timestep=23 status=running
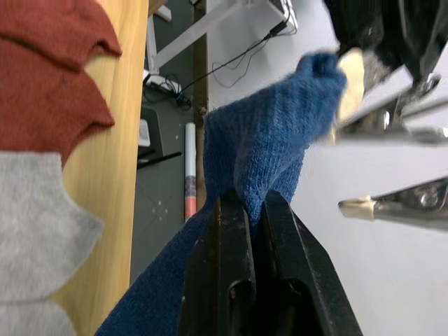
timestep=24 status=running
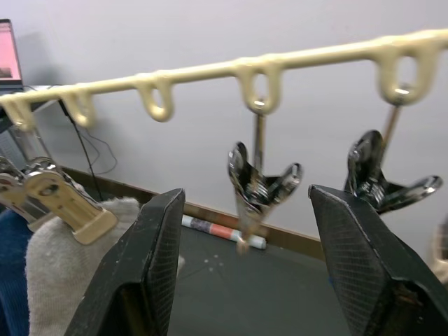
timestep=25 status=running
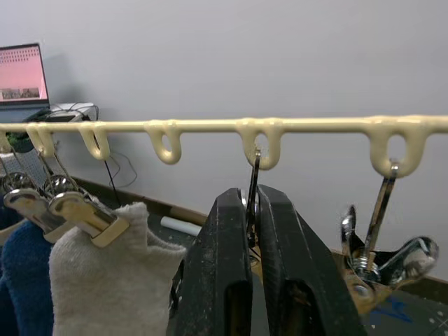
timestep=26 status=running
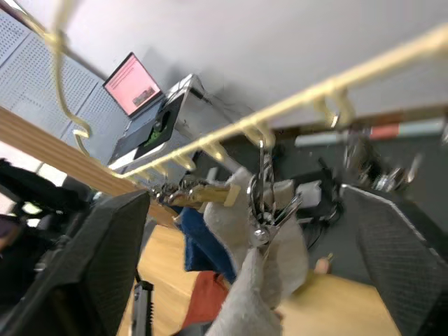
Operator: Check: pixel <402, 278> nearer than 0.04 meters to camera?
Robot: no
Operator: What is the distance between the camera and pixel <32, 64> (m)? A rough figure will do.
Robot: 1.44 meters
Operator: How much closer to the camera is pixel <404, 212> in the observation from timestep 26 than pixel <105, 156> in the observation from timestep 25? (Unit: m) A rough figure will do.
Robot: 0.05 meters
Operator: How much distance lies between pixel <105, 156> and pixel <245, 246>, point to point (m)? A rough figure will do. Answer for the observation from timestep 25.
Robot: 0.09 meters
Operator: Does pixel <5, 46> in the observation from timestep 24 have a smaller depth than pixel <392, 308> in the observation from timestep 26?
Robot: no
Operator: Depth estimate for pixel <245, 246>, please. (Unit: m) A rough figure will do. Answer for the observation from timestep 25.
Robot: 0.07 meters
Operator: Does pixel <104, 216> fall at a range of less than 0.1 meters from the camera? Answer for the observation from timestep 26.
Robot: yes
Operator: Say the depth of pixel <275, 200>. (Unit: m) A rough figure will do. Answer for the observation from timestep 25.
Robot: 0.09 meters
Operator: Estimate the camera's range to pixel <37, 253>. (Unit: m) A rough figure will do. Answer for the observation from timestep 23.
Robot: 0.17 meters
